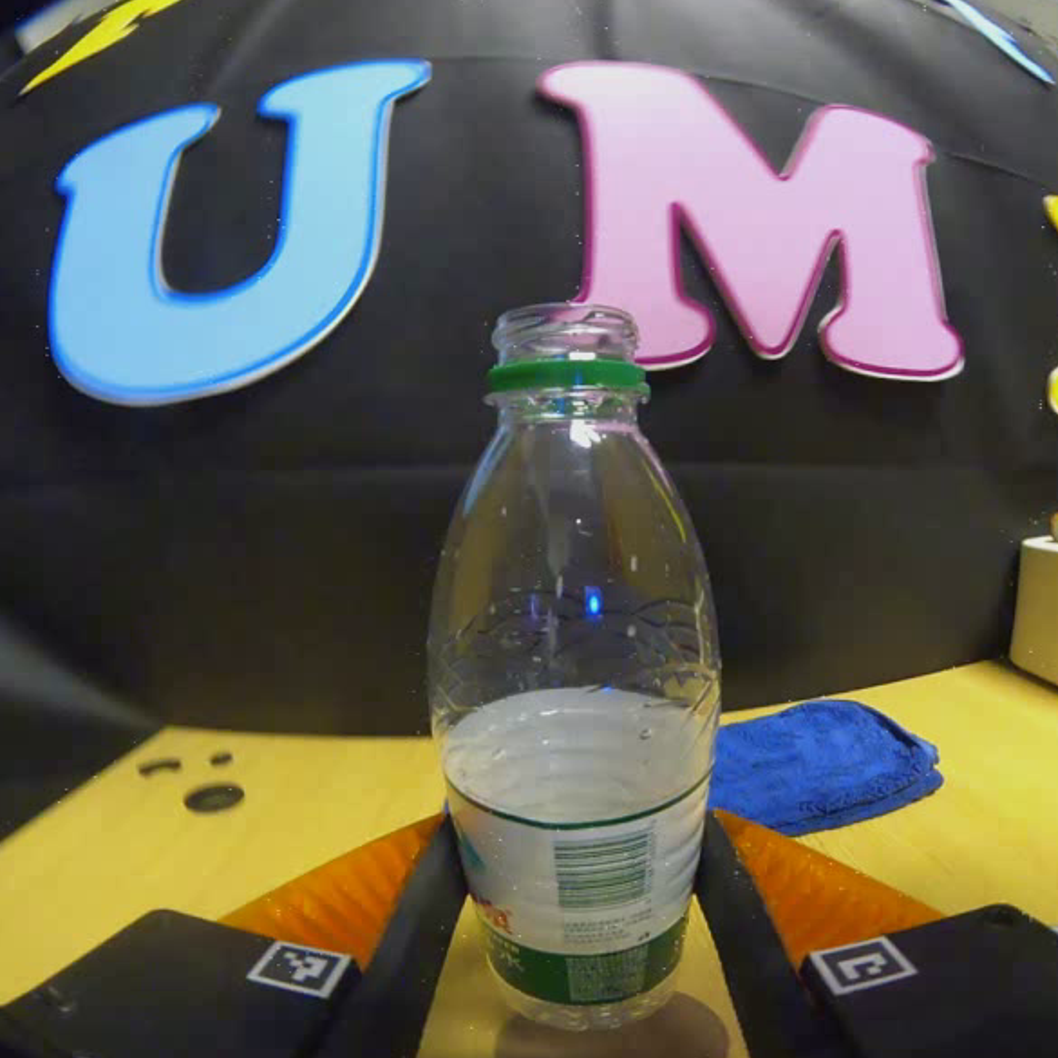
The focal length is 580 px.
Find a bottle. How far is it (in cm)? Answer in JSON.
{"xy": [576, 617], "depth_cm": 9.5}
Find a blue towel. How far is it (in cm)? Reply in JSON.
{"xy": [825, 765], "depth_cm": 33.4}
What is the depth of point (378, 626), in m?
0.393
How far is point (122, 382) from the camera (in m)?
0.303
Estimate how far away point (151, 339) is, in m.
0.297
